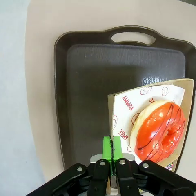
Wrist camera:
Operator: What's the distance to the spot at (78, 59) from the camera position in centimetres? Roughly is fine.
Robot: 27 cm.
Operator: Guess how far the brown paper box at (120, 104) is from the lens. I need it in centimetres. Roughly is fine.
Robot: 15 cm.
Operator: What distance is the spot at (101, 56) from the camera at in centimetres? Roughly is fine.
Robot: 27 cm.
Operator: Please give distance of the spot at (187, 138) from the red-glazed donut at (159, 130). I need it in centimetres. Roughly is fine.
Robot: 25 cm.
Operator: How far back is the spot at (187, 138) relative to the spot at (84, 170), as seen by the camera in centimetres? Roughly is fine.
Robot: 23 cm.
Operator: Estimate the camera's range to the red-glazed donut at (159, 130). I need it in centimetres. Roughly is fine.
Robot: 15 cm.
Operator: which of the spot at (170, 147) and the spot at (74, 70) does the camera see from farther away
Robot: The spot at (74, 70).
